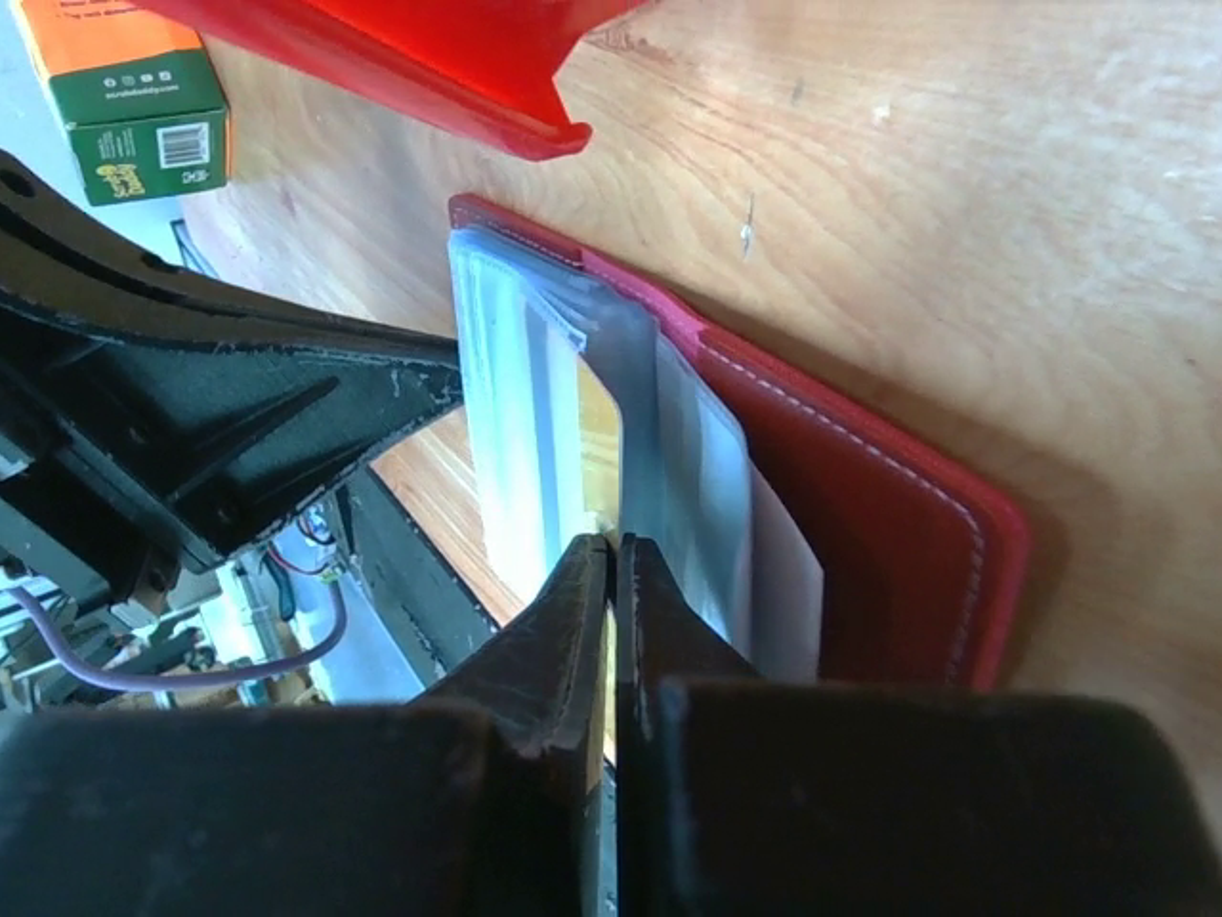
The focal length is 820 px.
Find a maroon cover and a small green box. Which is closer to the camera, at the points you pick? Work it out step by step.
Maroon cover: pixel (913, 530), depth ~ 11.2 cm
Small green box: pixel (121, 62), depth ~ 35.9 cm
Comparison: 11.2 < 35.9
Answer: maroon cover
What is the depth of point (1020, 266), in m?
0.088
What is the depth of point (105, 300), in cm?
17.8
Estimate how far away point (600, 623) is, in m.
0.102
